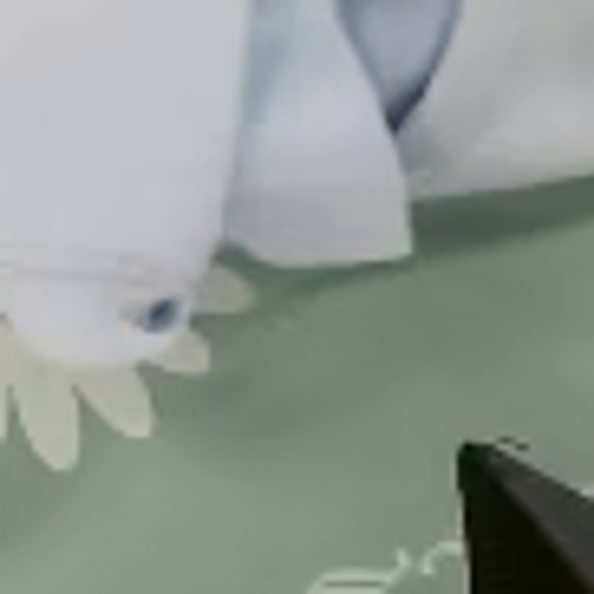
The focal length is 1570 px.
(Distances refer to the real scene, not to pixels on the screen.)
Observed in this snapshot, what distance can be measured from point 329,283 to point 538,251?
5.5cm

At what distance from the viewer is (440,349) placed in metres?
0.40

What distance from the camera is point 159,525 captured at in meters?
0.39

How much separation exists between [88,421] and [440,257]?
97mm

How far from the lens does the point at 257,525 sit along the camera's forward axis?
39.8cm

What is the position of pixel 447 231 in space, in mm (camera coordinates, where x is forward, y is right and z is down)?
(398, 38, -16)

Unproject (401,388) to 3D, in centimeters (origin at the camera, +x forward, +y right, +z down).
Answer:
(40.1, 2.6, 2.3)

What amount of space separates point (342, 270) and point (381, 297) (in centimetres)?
1.2

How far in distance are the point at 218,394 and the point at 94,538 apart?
0.05 metres

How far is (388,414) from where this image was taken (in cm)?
40.1

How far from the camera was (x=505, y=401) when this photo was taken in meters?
0.41

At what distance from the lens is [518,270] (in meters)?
0.40

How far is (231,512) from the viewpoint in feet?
1.30

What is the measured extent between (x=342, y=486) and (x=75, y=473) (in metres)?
0.07

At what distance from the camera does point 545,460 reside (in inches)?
16.23

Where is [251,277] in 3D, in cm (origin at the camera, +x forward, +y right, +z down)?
(38.9, -1.1, -0.5)

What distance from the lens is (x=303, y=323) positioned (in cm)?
39.3

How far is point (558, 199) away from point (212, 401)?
0.10m
